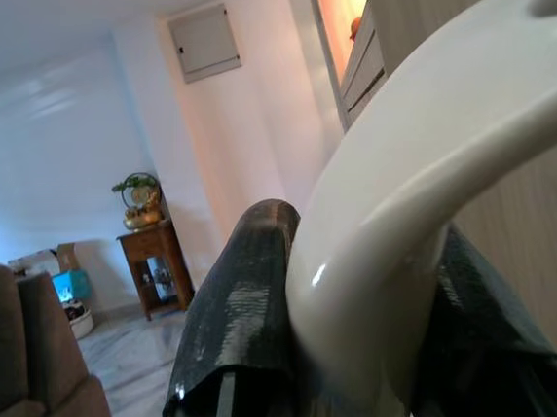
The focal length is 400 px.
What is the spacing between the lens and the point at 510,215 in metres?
0.93

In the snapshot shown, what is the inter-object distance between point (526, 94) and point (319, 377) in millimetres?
50

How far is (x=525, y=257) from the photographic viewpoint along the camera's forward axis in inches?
37.25

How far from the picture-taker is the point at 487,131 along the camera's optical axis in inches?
2.23

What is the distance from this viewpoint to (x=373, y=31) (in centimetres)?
98.3

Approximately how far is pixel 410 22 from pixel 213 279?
1014mm

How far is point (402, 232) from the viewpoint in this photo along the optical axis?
6.2 centimetres

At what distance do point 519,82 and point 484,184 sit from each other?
0.01 meters

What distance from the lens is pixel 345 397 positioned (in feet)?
0.20

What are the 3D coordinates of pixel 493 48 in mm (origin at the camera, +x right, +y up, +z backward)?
(33, 25, -61)

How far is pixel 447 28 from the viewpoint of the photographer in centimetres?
7.2

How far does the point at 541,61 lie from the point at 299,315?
50 mm

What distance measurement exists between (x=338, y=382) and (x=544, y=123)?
0.05 m

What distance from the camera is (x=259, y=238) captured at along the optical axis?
0.07 m

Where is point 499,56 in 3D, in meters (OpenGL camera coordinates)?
(0.033, 0.023, -0.060)

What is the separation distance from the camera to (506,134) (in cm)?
5.6

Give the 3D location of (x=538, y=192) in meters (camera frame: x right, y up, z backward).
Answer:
(0.603, 0.036, -0.912)
